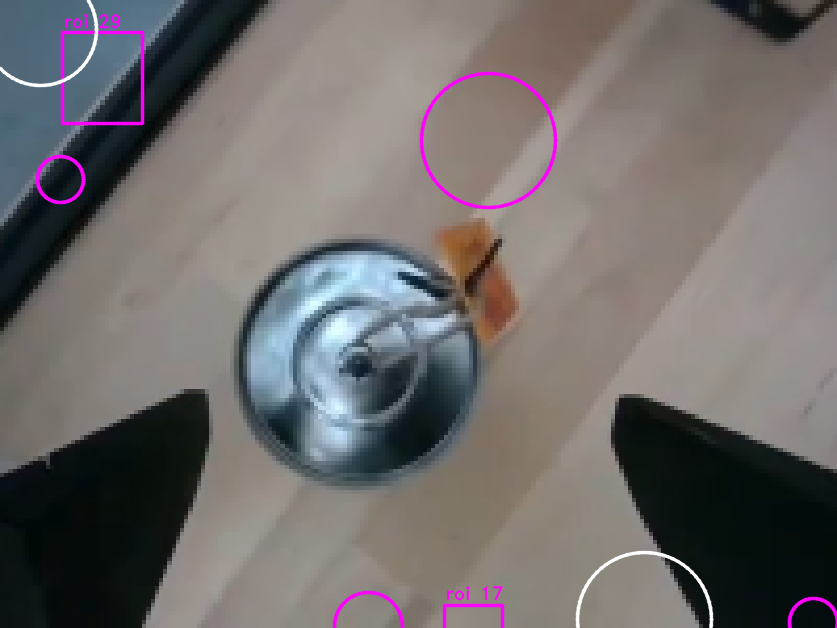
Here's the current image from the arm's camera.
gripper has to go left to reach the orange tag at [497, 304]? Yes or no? No.
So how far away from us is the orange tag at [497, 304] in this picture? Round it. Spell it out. Eighteen centimetres.
